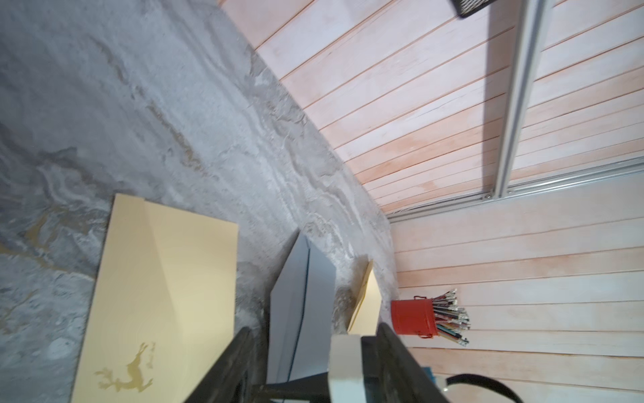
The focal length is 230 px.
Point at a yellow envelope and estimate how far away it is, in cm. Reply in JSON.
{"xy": [162, 314], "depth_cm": 16.9}
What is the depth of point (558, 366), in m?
0.595
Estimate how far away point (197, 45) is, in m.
0.256
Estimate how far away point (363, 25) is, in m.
0.345
